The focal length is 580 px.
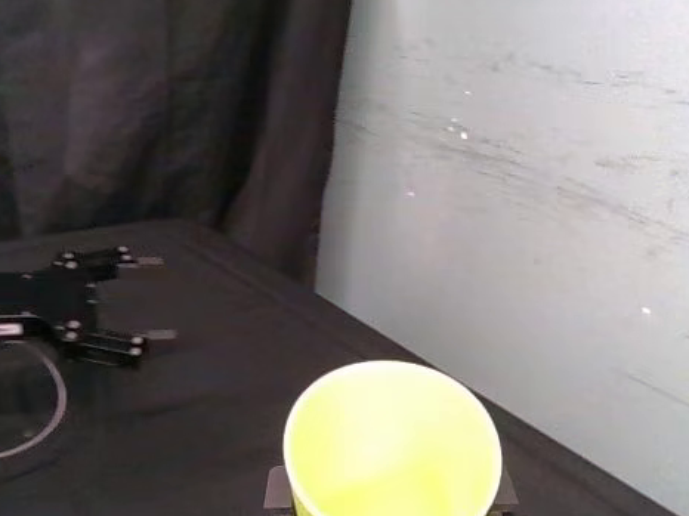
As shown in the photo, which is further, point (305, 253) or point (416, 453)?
point (305, 253)

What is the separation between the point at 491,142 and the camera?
81.0 centimetres

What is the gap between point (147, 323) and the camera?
621 mm

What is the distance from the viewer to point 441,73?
0.86 m

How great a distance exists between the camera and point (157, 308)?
654 mm

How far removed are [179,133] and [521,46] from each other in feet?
1.58

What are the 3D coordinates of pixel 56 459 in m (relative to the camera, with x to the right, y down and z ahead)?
(-0.216, 0.151, 0.426)

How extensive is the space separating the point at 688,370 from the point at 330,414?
2.057ft

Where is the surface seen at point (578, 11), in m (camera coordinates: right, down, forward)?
(0.272, -0.286, 0.691)

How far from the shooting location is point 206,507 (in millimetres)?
397

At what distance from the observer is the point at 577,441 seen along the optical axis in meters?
0.77

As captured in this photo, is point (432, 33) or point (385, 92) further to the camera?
point (385, 92)

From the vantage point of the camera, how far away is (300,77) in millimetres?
901

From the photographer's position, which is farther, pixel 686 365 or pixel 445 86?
pixel 445 86

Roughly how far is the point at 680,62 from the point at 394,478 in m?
0.61

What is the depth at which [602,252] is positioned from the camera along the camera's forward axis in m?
0.71

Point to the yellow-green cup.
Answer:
[389,485]

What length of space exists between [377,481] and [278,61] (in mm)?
799
